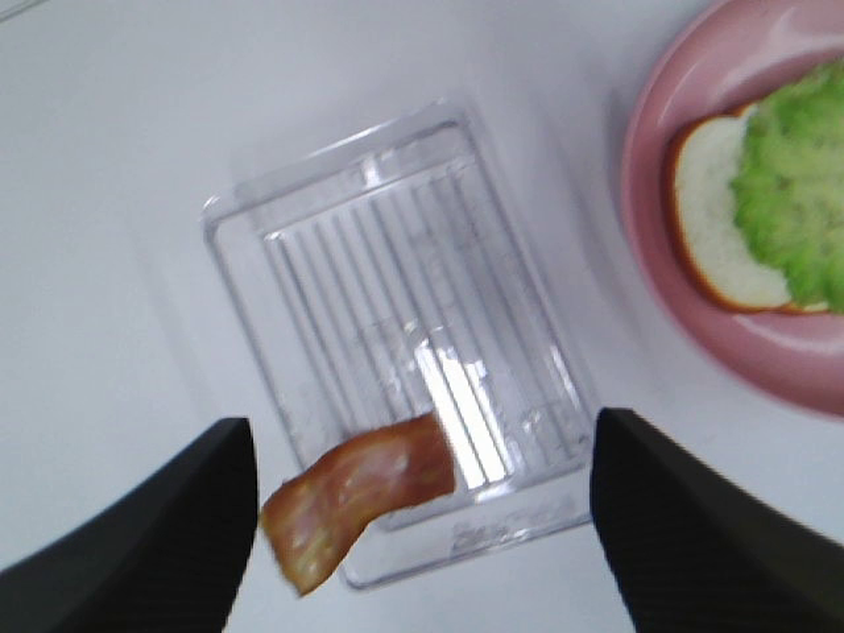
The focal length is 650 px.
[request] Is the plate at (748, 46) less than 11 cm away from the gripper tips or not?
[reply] nope
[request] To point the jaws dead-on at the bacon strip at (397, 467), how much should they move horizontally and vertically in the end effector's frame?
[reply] left by 0.9 cm; down by 13.4 cm
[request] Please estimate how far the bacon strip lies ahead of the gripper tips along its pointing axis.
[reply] 18.0 cm
